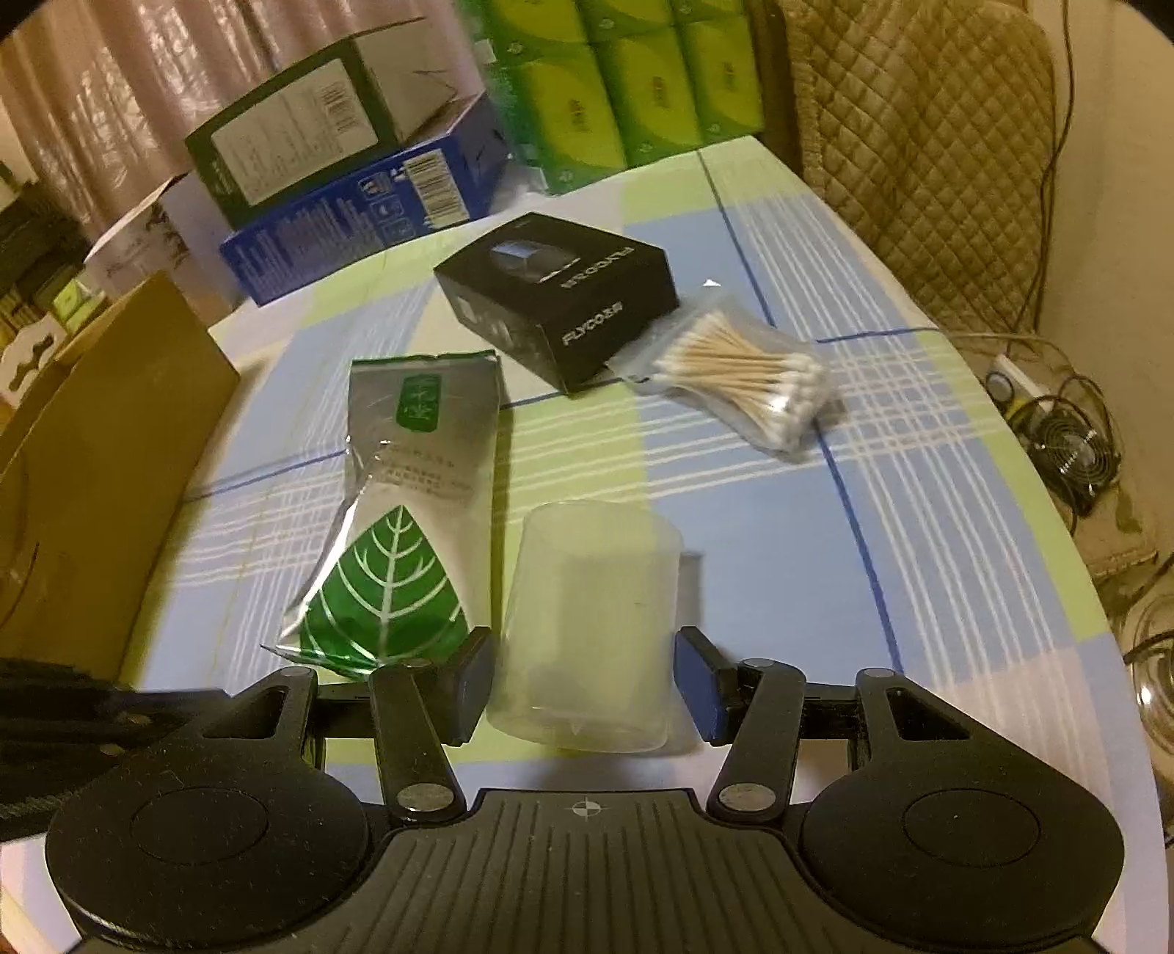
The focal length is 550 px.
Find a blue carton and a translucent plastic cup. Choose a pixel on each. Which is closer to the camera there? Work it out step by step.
Blue carton: at (354, 212), depth ~ 42.6 cm
Translucent plastic cup: at (587, 623), depth ~ 13.2 cm
Compare the depths: 13.2 < 42.6
Closer to the camera: translucent plastic cup
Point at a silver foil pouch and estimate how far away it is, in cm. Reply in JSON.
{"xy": [412, 514], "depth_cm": 19.7}
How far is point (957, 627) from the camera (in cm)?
15.2
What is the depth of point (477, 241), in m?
0.313
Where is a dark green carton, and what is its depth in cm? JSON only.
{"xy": [308, 141], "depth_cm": 36.2}
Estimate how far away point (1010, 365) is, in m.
0.519
